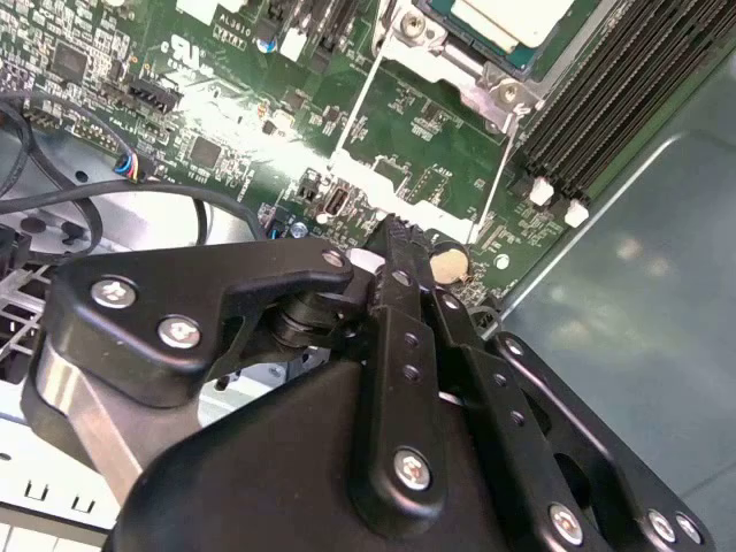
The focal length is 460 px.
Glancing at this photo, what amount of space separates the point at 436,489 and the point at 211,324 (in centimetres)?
4.2

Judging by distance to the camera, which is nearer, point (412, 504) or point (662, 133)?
point (412, 504)

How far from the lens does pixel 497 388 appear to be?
0.091 metres

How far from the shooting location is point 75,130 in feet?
0.622

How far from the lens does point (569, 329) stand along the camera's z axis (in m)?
0.192

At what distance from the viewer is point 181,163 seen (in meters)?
0.198

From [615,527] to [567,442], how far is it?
0.77 inches

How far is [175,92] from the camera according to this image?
18.2cm

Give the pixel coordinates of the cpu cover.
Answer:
(385, 191)

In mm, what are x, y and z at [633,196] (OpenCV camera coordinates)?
(114, -33, 194)

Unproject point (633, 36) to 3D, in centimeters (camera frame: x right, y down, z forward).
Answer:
(10.2, -9.1, 17.2)

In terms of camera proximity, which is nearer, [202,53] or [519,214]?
[202,53]

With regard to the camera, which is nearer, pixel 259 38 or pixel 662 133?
pixel 259 38

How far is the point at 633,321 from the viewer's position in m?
0.166

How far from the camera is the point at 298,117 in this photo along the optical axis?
0.188m

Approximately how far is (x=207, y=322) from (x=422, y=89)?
0.145m

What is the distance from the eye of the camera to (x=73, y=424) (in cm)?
6.9

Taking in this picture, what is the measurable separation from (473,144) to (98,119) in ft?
0.493
